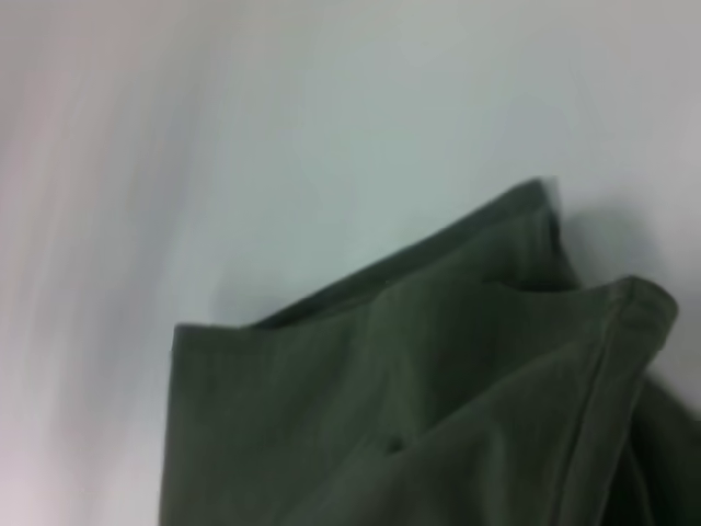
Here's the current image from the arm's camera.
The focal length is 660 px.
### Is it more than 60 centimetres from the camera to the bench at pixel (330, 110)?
Nope.

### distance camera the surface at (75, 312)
54.7 centimetres.

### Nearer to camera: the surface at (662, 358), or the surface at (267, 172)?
The surface at (662, 358).

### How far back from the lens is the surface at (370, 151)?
37.7 centimetres.

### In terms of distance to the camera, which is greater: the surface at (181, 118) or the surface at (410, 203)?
The surface at (181, 118).

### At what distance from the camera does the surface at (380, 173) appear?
36.9 centimetres.

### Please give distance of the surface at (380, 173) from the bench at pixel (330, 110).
6.4 centimetres.

